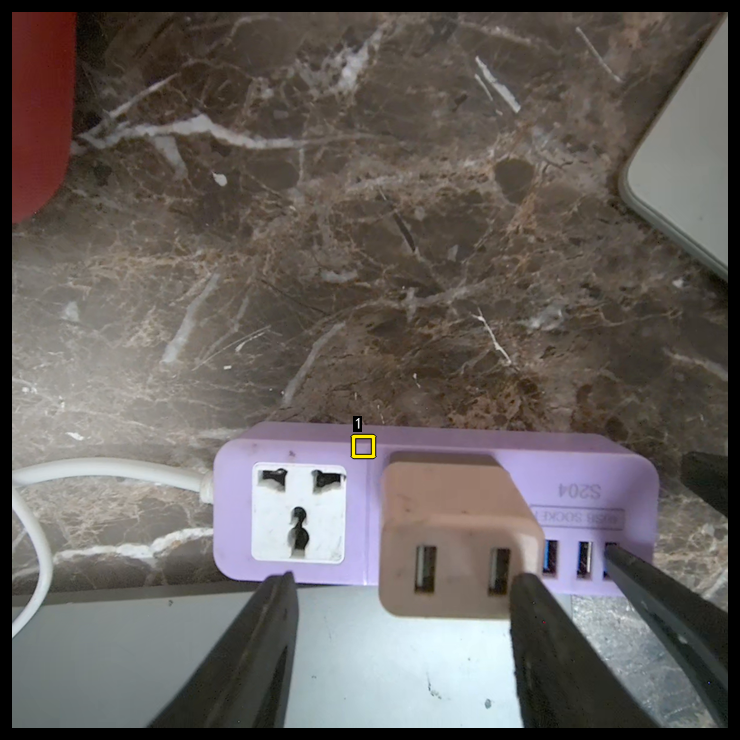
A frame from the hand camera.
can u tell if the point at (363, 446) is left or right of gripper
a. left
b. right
a
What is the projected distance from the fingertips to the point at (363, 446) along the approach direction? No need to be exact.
5 cm
